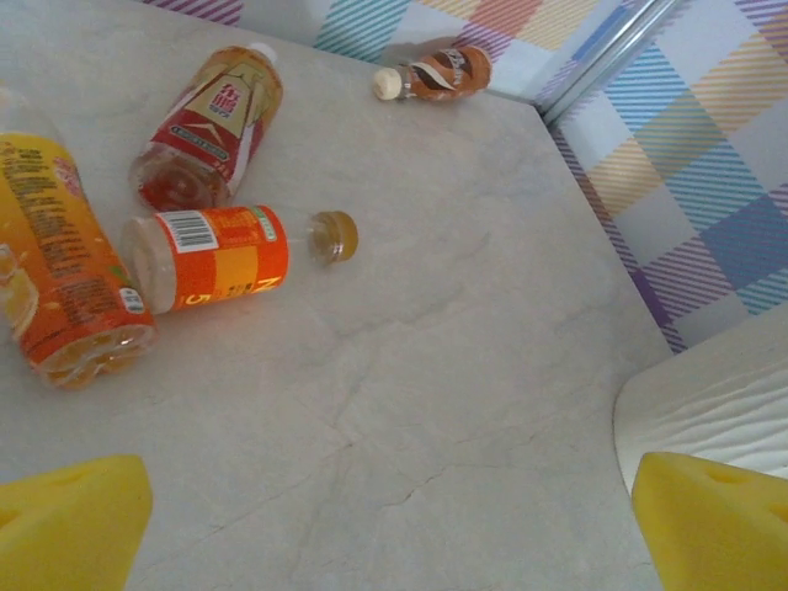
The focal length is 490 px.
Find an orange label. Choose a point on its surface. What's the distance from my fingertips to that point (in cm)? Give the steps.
Where the fingertips would meet: at (391, 479), depth ≈ 9.3 cm
Orange label: at (230, 253), depth ≈ 28.6 cm
Ahead = object depth - fingertip depth = 28.6 - 9.3 = 19.3 cm
Right of the fingertips ≈ -9.3 cm
Down from the fingertips ≈ -6.1 cm
Straight-line distance = sqrt(ahead^2 + right^2 + down^2) = sqrt(19.3^2 + (-9.3)^2 + (-6.1)^2) = 22.3 cm
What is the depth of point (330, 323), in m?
0.37
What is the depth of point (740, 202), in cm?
60.0
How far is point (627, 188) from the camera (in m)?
0.71
